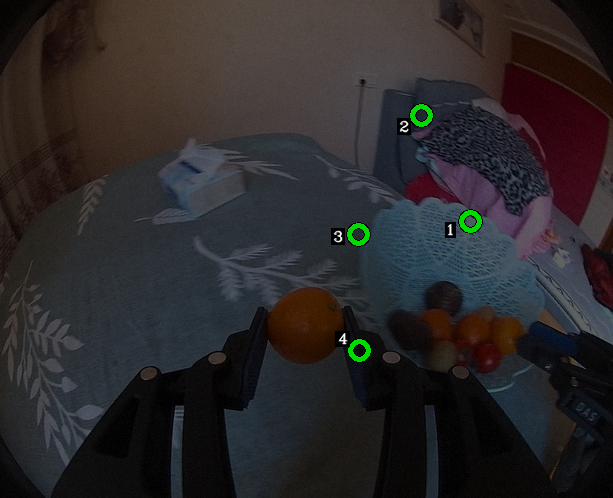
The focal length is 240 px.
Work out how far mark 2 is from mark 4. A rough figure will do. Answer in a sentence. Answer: Mark 4 lies at a distance from mark 2 of about 1607mm.
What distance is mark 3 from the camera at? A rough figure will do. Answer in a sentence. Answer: Judging by eye, mark 3 is 292mm from the camera.
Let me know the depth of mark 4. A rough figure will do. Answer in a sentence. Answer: Mark 4 appears at a camera distance of 84mm.
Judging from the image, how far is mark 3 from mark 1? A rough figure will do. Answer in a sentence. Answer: Between mark 3 and mark 1, the distance is 148mm.
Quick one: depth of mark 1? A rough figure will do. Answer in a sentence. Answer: Mark 1 sits 235mm from the camera.
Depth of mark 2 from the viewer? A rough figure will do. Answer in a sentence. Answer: In this image, the depth of mark 2 is roughly 1182mm.
